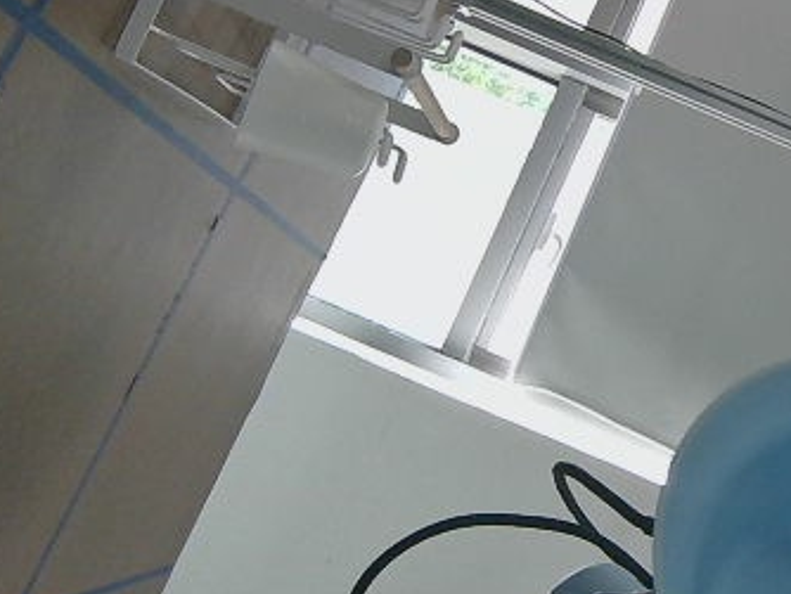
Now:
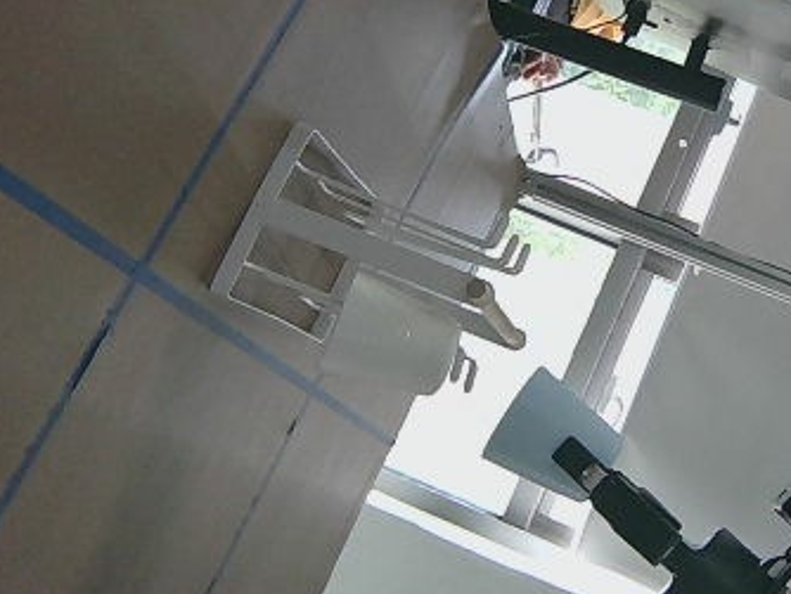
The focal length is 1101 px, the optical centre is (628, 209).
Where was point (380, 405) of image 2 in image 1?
[308, 212]
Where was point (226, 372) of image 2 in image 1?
[137, 151]
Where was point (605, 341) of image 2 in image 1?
[544, 178]
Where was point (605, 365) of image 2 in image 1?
[544, 202]
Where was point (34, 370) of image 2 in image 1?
out of view
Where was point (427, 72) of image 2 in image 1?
out of view
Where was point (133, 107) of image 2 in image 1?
out of view
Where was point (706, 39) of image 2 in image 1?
out of view
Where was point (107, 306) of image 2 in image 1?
out of view
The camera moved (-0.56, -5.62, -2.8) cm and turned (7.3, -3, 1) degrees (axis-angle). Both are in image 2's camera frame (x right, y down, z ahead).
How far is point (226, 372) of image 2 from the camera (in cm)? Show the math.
In image 1: (137, 151)
Lens distortion: small
Without the rotation = (137, 151) rotated by (-7.3, 3, -1) degrees = (204, 299)
Disparity in y = 299 - 372 = -73 px
Pixels from centre = 299 - 209 = 90 px
Depth = (focal length · move down - pixels from centre · move ahead) / disparity = (1101 · (-5.62) - 90 · (-2.8)) / (-73) = (-6187.62 - (-252)) / (-73) = -5935.62 / (-73) = 81.3 cm
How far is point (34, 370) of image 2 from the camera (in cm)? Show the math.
In image 1: out of view, so can't triangulate
Depth by eye ≈ 58.3 cm
